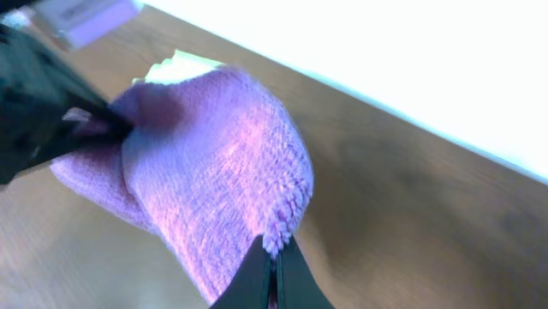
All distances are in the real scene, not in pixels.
- how far is it the spot at pixel x=356, y=239 to the spot at pixel x=489, y=287
Reply in plain English.
- About 6.3 inches apart.
- What distance separates the spot at pixel x=254, y=280 from the camera? Reply in plain English.
- The spot at pixel x=254, y=280 sits about 2.4 inches away.
- distance from camera to the spot at pixel x=314, y=141? Reply in plain English.
- I'd say 17.7 inches.
- Is it the spot at pixel x=356, y=239 or the spot at pixel x=90, y=148 that's closer to the camera? Reply in plain English.
- That would be the spot at pixel x=90, y=148.
- Roughly how far is the spot at pixel x=254, y=280 from the spot at pixel x=291, y=27 in the actual scene? Reply in plain English.
- My estimate is 20.1 inches.
- i need the depth for the spot at pixel x=291, y=27
Reply in plain English.
- The depth is 19.8 inches.
- Going by depth from the camera, is the spot at pixel x=489, y=287 the nearer one relative to the spot at pixel x=111, y=159? True or false?
- False
- what is distance between the spot at pixel x=90, y=148 and the spot at pixel x=314, y=141
Reply in plain English.
- Looks like 12.7 inches.
